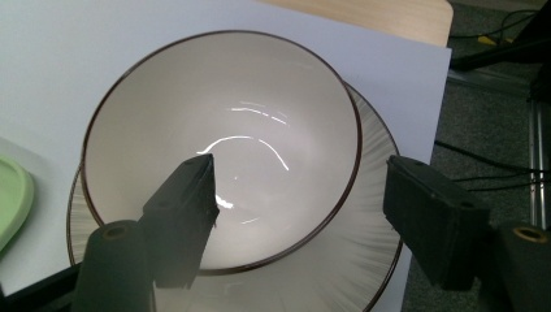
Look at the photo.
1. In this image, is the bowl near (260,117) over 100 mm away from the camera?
yes
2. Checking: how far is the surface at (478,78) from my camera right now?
The estimated depth of the surface at (478,78) from the camera is 1027 mm.
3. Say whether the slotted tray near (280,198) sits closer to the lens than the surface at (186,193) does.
I don't see any slotted tray in this image.
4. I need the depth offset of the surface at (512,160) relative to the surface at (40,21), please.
Along the optical axis, the surface at (512,160) is offset behind the surface at (40,21) by 680 mm.
